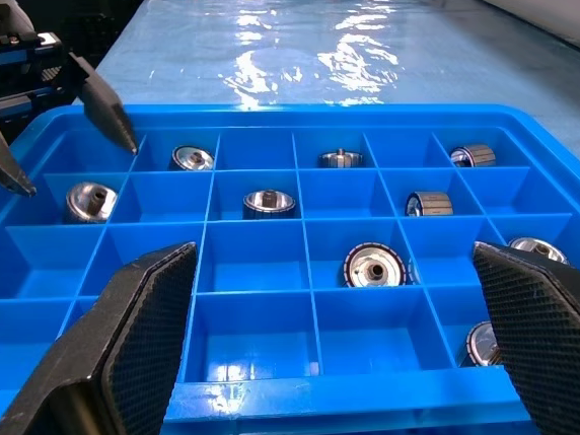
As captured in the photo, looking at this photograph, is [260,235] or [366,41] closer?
[260,235]

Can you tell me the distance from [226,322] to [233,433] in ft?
0.223

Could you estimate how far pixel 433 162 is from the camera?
294 mm

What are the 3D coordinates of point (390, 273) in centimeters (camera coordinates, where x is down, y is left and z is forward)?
(2.9, -5.3, 20.8)

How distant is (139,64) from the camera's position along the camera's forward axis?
1.635 feet

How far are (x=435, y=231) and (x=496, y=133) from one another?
0.118 meters

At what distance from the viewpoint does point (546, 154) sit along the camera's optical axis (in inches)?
10.30

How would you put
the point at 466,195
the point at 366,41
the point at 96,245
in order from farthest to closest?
the point at 366,41 → the point at 466,195 → the point at 96,245

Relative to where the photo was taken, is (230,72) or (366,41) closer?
(230,72)

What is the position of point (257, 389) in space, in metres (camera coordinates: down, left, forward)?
(0.056, 0.010, 0.129)

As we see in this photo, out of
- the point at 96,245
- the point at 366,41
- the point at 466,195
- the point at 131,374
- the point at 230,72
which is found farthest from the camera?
the point at 366,41

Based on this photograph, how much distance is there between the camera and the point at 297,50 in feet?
1.804

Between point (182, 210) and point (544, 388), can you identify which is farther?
point (182, 210)

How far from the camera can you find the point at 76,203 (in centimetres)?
24.0

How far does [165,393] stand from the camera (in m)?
0.077

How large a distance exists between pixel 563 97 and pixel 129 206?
483mm

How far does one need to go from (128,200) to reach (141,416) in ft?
0.660

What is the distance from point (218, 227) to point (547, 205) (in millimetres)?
202

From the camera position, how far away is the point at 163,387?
0.076 m

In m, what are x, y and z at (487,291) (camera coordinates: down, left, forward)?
(0.018, -0.047, 0.095)

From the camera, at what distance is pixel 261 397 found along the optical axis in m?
0.127

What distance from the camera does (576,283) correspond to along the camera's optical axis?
0.073m

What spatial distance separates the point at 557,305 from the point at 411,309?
5.18 inches
